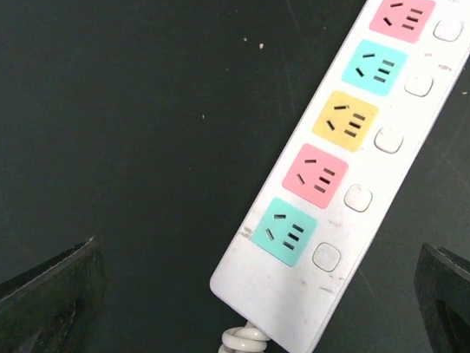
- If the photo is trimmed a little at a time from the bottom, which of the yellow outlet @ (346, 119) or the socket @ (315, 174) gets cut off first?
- The socket
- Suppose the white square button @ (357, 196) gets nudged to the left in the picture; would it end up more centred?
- Yes
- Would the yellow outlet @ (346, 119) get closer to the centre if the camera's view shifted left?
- No
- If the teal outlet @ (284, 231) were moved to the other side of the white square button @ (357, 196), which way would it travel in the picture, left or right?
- Right
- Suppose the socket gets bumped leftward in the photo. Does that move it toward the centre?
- Yes
